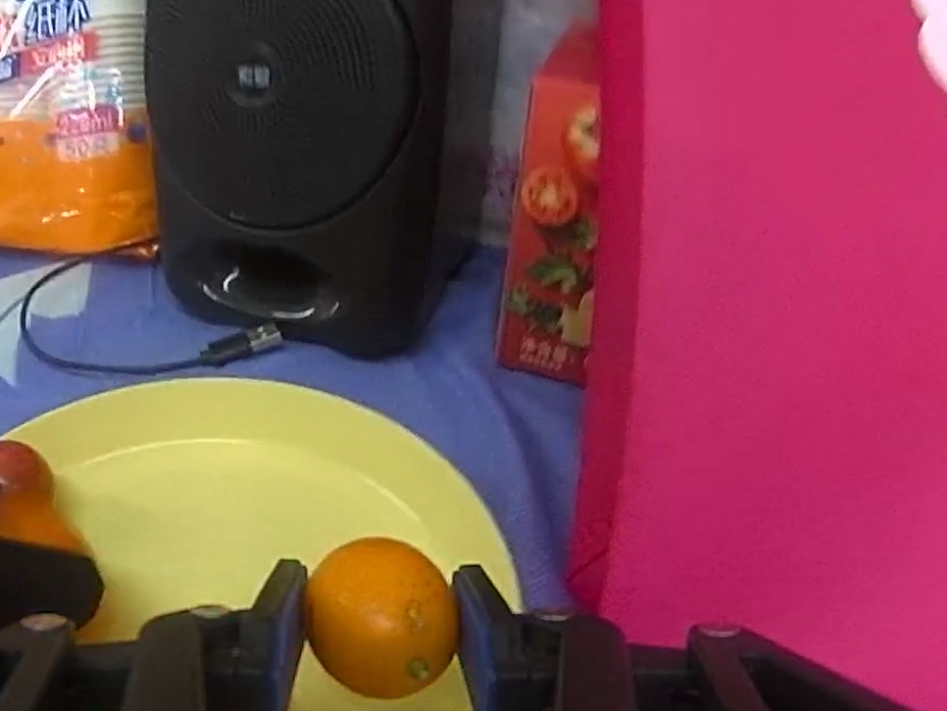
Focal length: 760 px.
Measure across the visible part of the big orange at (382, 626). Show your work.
Real size ≈ 2.8 cm
Endpoints: (382, 537), (382, 698)
Size in pixels = 698 − 537 = 161 px
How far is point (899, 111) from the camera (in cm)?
13.7
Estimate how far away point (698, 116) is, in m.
0.139
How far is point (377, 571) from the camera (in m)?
0.124
